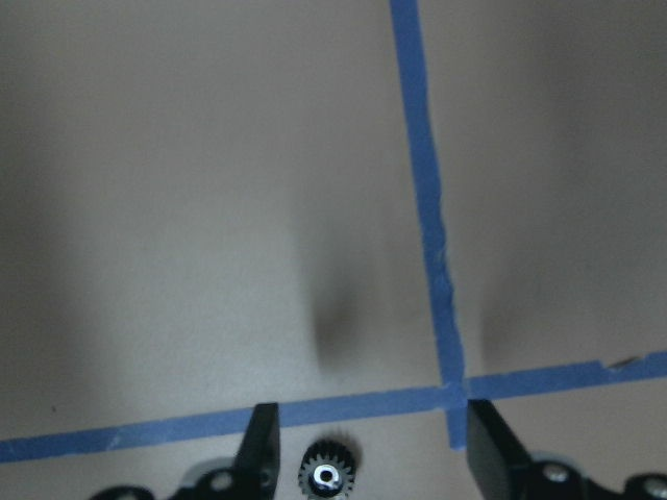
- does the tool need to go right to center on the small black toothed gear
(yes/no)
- no
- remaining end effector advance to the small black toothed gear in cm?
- approximately 3 centimetres
